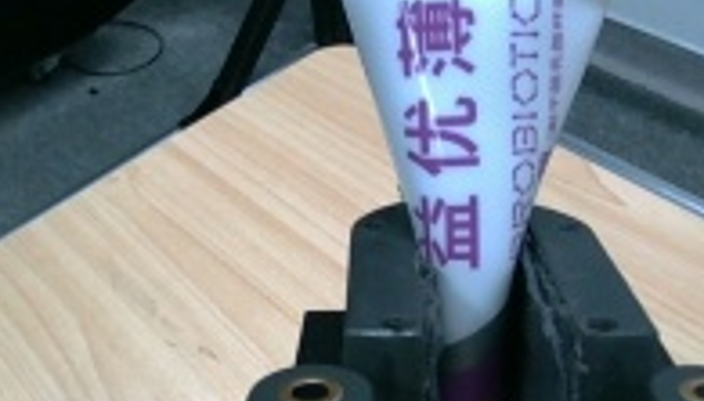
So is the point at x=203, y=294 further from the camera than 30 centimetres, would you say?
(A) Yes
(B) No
(A) Yes
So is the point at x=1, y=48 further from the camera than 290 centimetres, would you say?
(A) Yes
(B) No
(B) No
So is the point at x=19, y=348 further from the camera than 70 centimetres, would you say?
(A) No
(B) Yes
(A) No
